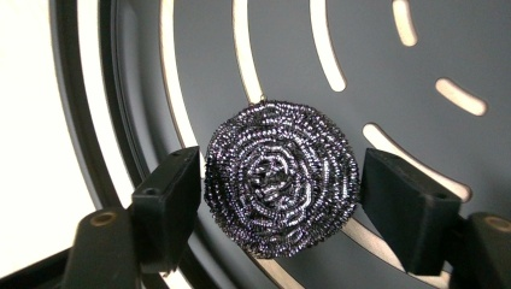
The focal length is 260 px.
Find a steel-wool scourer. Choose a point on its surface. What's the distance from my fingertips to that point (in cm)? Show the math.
Where the fingertips would meet: at (275, 159), depth ~ 11.2 cm
Steel-wool scourer: at (280, 177), depth ~ 7.7 cm
Forward = object depth - fingertip depth = 7.7 - 11.2 = -3.5 cm
Right of the fingertips ~ -0.1 cm
Down from the fingertips ~ 0.3 cm
Straight-line distance = sqrt(forward**2 + right**2 + down**2) = sqrt((-3.5)**2 + (-0.1)**2 + 0.3**2) = 3.5 cm
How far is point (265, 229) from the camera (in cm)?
7.8
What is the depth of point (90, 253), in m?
0.053
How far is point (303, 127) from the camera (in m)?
0.078
